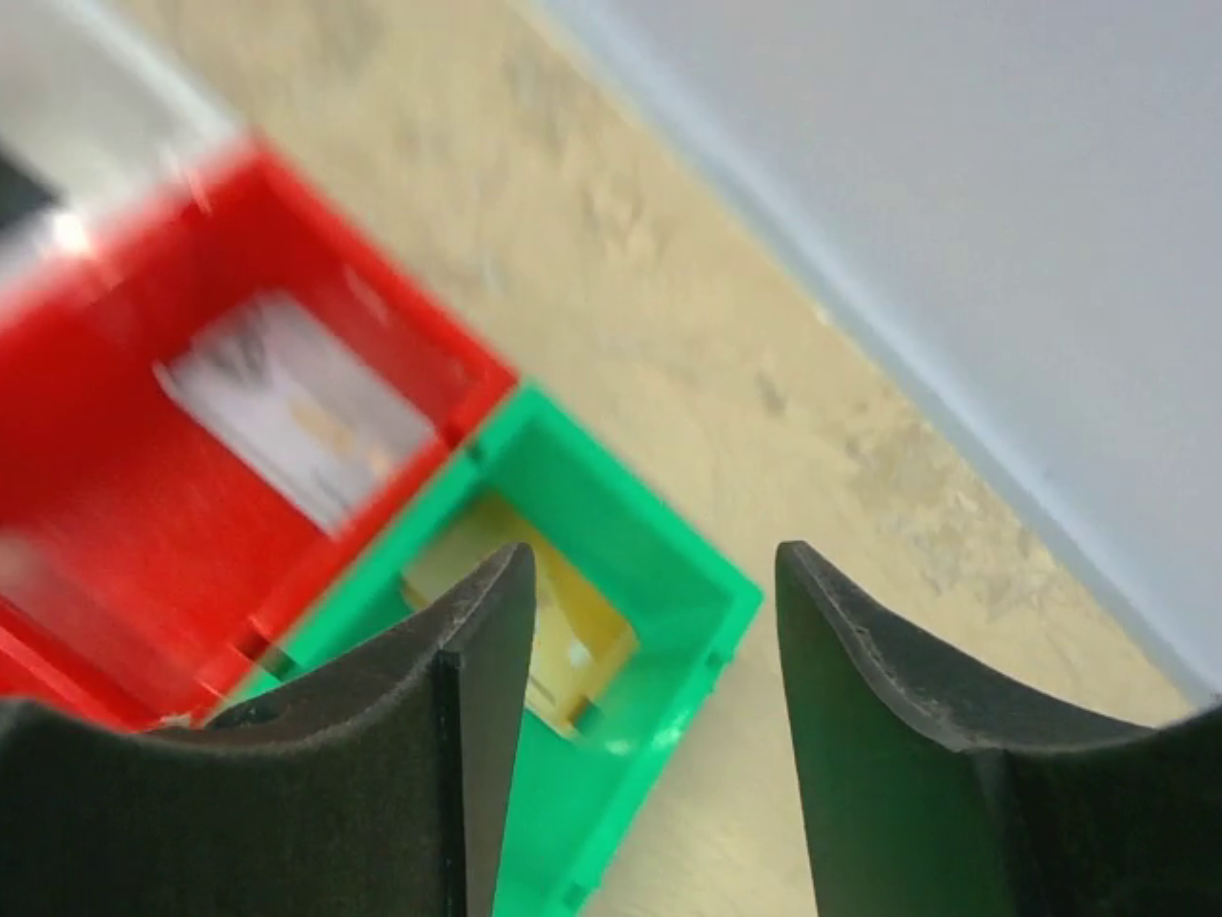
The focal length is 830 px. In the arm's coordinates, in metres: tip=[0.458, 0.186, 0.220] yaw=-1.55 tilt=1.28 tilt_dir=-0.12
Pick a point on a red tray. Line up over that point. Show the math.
Red tray: pixel (83, 562)
Where the gripper would land: (437, 677)
Error right in the image ~ -0.126 m
Error up in the image ~ 0.033 m
Image right, in the arm's axes = (cos(yaw), sin(yaw)) = (cos(-1.55), sin(-1.55)) = (0.021, -1.000)
Image up, in the arm's axes = (-sin(yaw), cos(yaw)) = (1.000, 0.021)
Move = error right * image right + error up * image up = -0.126 * (0.021, -1.000) + 0.033 * (1.000, 0.021) = (0.030, 0.127) m
New position = tip + move = (0.458, 0.186) + (0.030, 0.127) = (0.488, 0.313) m
Length of the move = sqrt(0.030**2 + 0.127**2) = 0.130 m
Lined up before the move (within 0.02 m)? 0.130 >= 0.02, so no
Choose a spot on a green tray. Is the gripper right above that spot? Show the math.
Green tray: pixel (531, 459)
Where the gripper would land: (437, 677)
Error right in the image ~ 0.018 m
Error up in the image ~ 0.074 m
Image right, in the arm's axes = (cos(yaw), sin(yaw)) = (cos(-1.55), sin(-1.55)) = (0.021, -1.000)
Image up, in the arm's axes = (-sin(yaw), cos(yaw)) = (1.000, 0.021)
Move = error right * image right + error up * image up = 0.018 * (0.021, -1.000) + 0.074 * (1.000, 0.021) = (0.074, -0.016) m
New position = tip + move = (0.458, 0.186) + (0.074, -0.016) = (0.532, 0.170) m
Length of the move = sqrt(0.074**2 + (-0.016)**2) = 0.076 m
Lined up (within 0.02 m)? 0.076 >= 0.02, so no
